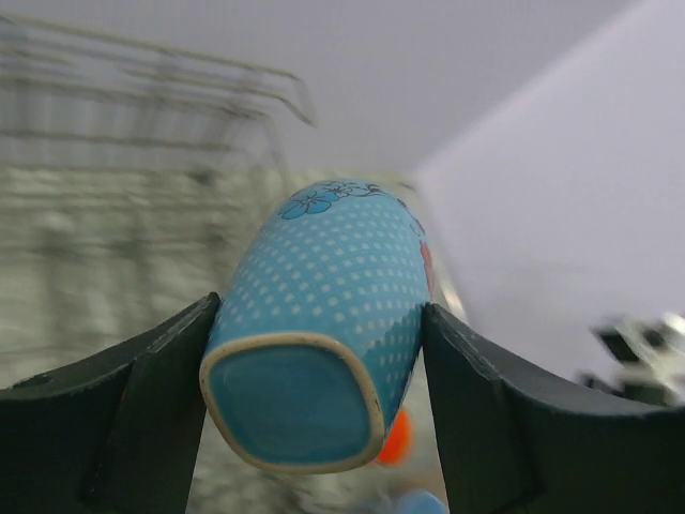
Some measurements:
Give me a length estimate for the blue mug located at (313, 348). Measure in metres. Roughly is fine. Answer in JSON.
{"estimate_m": 0.10}
Do you know how wide the blue mug located at (313, 348) is, in metres? Roughly is fine. Answer in JSON.
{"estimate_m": 0.06}
Tell me how far into the scene the blue mug located at (313, 348) sits, measured from the camera. Measure in metres. Roughly is fine. Answer in JSON.
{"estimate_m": 0.10}
